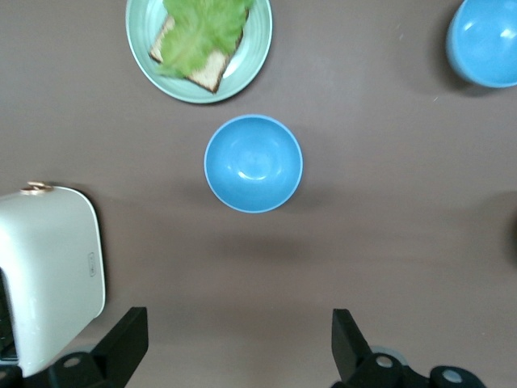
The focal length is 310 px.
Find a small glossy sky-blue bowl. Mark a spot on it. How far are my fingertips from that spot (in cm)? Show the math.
Where the fingertips would meet: at (241, 316), depth ≈ 16.4 cm
Small glossy sky-blue bowl: at (253, 162), depth ≈ 47.0 cm
Forward = object depth - fingertip depth = 47.0 - 16.4 = 30.6 cm
Right of the fingertips ≈ -0.1 cm
Down from the fingertips ≈ -11.4 cm
Distance = √(forward² + right² + down²) = √(30.6² + (-0.1)² + (-11.4)²) = 32.7 cm
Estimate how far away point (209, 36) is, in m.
0.417
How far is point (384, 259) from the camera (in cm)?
50.2
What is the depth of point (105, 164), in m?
0.491
